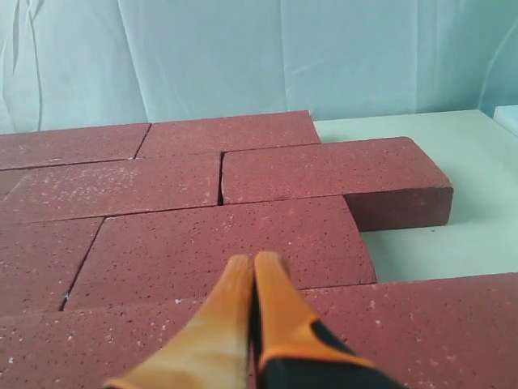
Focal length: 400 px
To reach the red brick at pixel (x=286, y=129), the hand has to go right.
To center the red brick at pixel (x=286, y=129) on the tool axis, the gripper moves 5 cm right and 6 cm down.
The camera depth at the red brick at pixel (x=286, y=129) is 55 cm.
